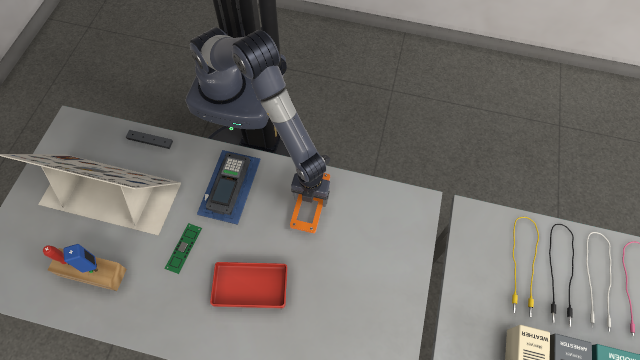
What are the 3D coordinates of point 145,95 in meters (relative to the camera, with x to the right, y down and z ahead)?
(-1.043, -0.505, 2.739)

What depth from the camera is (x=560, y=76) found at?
2859mm

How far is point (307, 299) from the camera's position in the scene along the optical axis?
4.531 ft

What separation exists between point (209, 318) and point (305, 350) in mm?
298

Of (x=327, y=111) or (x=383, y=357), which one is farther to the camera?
(x=327, y=111)

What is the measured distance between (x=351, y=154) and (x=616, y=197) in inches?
57.43

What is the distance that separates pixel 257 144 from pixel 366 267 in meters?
1.054

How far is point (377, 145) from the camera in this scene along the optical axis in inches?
102.89

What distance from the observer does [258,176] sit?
156.2 centimetres

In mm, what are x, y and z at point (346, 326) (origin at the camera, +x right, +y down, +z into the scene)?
(78, 431, 1348)

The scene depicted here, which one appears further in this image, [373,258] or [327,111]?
[327,111]

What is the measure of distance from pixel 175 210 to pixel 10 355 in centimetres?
130.5

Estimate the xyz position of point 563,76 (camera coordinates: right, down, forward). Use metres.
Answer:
(1.520, -0.646, 2.860)

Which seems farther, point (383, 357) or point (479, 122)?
point (479, 122)

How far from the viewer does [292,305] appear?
4.502 feet

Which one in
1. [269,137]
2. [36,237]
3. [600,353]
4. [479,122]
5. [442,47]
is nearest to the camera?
[600,353]

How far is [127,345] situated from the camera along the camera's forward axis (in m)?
1.314

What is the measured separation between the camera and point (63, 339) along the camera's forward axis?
2.120 metres

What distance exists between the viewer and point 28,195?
1516 mm

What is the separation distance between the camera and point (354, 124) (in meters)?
2.674

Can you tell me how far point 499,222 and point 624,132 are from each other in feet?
5.674

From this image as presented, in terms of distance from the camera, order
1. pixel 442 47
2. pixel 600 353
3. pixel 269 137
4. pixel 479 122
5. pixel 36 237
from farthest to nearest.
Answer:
pixel 442 47, pixel 479 122, pixel 269 137, pixel 36 237, pixel 600 353

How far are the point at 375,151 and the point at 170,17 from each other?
1643mm
